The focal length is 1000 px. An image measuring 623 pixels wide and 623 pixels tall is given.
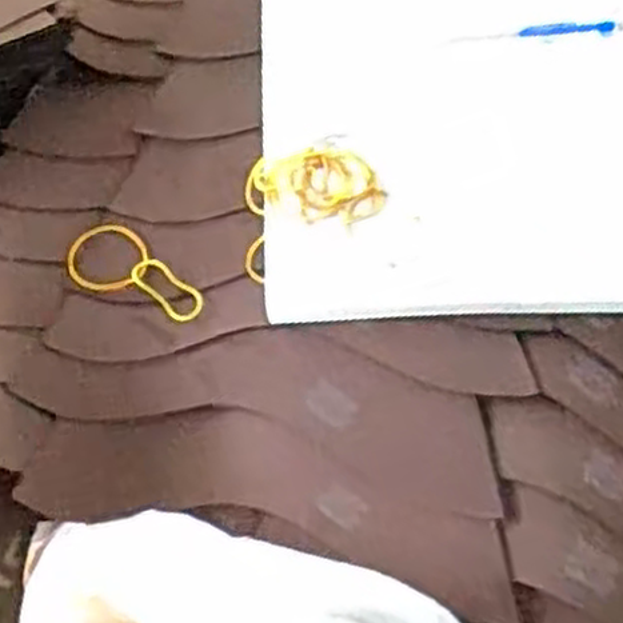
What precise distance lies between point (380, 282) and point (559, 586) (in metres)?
0.169

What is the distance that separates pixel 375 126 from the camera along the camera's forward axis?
1.939ft

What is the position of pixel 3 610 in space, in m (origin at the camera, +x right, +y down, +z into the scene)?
(-0.161, 0.155, 0.533)

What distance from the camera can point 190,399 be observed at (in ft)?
1.868

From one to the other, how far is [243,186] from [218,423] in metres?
0.140

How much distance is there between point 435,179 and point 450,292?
0.067 metres

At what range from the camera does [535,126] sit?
0.586 meters

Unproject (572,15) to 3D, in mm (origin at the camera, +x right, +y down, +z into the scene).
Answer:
(153, -176, 603)

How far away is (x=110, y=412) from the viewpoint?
0.560m

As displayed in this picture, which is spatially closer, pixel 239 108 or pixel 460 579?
pixel 460 579

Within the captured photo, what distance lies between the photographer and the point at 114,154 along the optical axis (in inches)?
24.09

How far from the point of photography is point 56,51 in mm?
606

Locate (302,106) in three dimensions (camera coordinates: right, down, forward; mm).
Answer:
(-5, -125, 604)

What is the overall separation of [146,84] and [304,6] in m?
0.116

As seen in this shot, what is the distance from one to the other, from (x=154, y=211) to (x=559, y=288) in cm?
23.0

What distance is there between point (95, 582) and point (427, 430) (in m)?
0.186

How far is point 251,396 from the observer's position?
56.7 centimetres

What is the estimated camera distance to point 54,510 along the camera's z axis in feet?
1.776

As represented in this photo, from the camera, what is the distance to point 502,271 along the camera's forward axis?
1.848 ft
